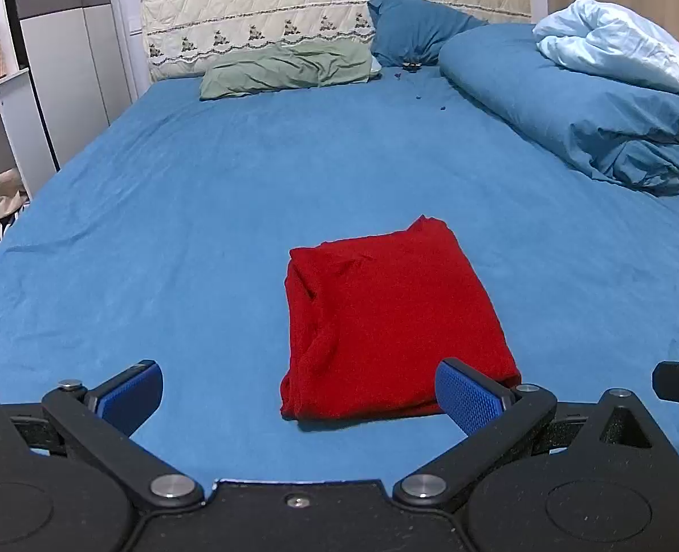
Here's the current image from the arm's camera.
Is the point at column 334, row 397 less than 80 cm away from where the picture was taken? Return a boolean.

True

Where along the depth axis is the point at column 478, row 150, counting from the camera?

82.1 cm

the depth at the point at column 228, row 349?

43.0 cm

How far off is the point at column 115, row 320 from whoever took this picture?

46.5 cm

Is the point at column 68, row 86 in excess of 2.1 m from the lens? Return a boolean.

False

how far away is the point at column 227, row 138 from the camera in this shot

95.9 cm

